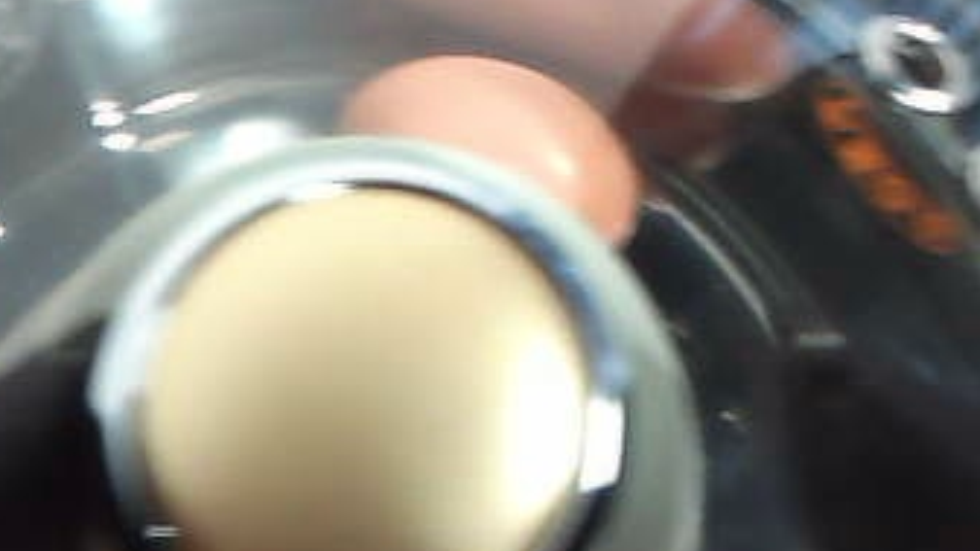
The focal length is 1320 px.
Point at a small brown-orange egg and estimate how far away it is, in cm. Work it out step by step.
Location: (506, 112)
Edge pixels: (377, 73), (641, 183)
Apparent size = √((641 − 377)² + (183 − 73)²) = 286 px
True size ≈ 5.2 cm
Distance from the camera = focal length × true size / apparent size = 1320 × 5.2 / 286 = 24.0 cm
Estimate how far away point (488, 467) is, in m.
0.113
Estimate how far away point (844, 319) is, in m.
0.225
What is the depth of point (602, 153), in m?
0.238
